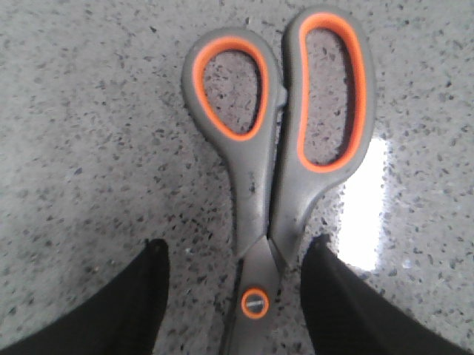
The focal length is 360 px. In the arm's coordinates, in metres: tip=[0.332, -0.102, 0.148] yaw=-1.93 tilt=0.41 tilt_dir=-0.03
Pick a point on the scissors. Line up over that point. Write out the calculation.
Scissors: at (275, 200)
Spot straight below the gripper: (244, 248)
Gap right in the image ≈ 0.012 m
Gap up in the image ≈ 0.020 m
Image right, in the arm's axes = (cos(yaw), sin(yaw)) = (cos(-1.93), sin(-1.93)) = (-0.352, -0.936)
Image up, in the arm's axes = (-sin(yaw), cos(yaw)) = (0.936, -0.352)
Move = gap right × image right + gap up × image up = 0.012 × (-0.352, -0.936) + 0.020 × (0.936, -0.352) = (0.014, -0.018) m
Target = tip + move = (0.332, -0.102) + (0.014, -0.018) = (0.346, -0.120) m
Distance to move = √(0.014² + (-0.018)²) = 0.023 m
Lined up to begin with (within 0.02 m)? 0.023 ≥ 0.02, so no
